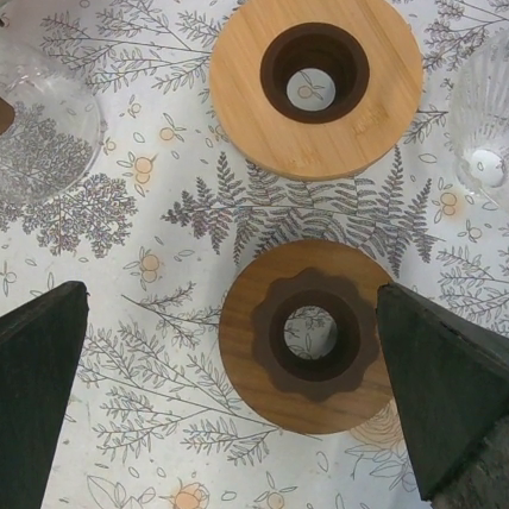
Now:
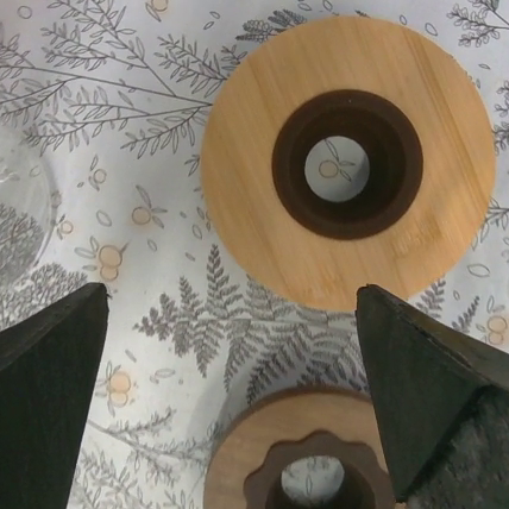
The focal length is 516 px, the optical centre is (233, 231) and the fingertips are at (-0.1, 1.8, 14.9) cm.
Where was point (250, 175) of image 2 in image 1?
[245, 84]
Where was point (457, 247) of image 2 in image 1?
[401, 123]
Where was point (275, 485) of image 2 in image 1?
[277, 328]
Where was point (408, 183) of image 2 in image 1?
[359, 82]
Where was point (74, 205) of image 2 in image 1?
[116, 129]
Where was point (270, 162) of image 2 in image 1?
[259, 74]
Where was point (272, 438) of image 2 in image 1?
[271, 277]
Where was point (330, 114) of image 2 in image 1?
[299, 40]
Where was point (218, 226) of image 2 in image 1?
[224, 127]
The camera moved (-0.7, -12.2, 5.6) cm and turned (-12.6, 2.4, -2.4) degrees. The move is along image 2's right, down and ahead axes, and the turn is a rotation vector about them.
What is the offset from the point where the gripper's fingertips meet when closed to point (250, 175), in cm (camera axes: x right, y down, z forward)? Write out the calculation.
Same point in image 1: (245, 84)
Lens distortion: small
Without the rotation = (245, 84) rotated by (12.6, -2.4, 2.4) degrees = (233, -49)
Parallax in y = -49 − 175 = -224 px
Pixels from centre = -49 − 231 = -280 px
Depth = (focal length × move down − pixels from centre × move ahead) ÷ parallax = (516 × (-12.2) − (-280) × 5.6) ÷ (-224) = (-6295.2 − (-1568)) ÷ (-224) = -4727.2 ÷ (-224) = 21.1 cm
Right of the camera = (x − centre x) × depth ÷ focal length = (250 − 233) × 21.1 ÷ 516 = 0.7 cm
Down from the camera = (y − centre y) × depth ÷ focal length = (175 − 231) × 21.1 ÷ 516 = -2.3 cm
Offset = (right, down, depth) − fingertips = (0.7, -2.3, 21.1) − (-0.1, 1.8, 14.9) = (0.8, -4.1, 6.2) cm
Between the fingers? no
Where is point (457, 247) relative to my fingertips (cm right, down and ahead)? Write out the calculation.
Same point in image 1: (401, 123)
Lens distortion: small
Without the rotation = (401, 123) rotated by (12.6, -2.4, 2.4) degrees = (396, 7)
Parallax in y = 7 − 247 = -240 px
Pixels from centre = 7 − 231 = -224 px
Depth = (focal length × move down − pixels from centre × move ahead) ÷ parallax = (516 × (-12.2) − (-224) × 5.6) ÷ (-240) = (-6295.2 − (-1254.4)) ÷ (-240) = -5040.8 ÷ (-240) = 21.0 cm
Right of the camera = (x − centre x) × depth ÷ focal length = (457 − 233) × 21.0 ÷ 516 = 9.1 cm
Down from the camera = (y − centre y) × depth ÷ focal length = (247 − 231) × 21.0 ÷ 516 = 0.7 cm
Offset = (right, down, depth) − fingertips = (9.1, 0.7, 21.0) − (-0.1, 1.8, 14.9) = (9.2, -1.1, 6.1) cm
Between the fingers? no
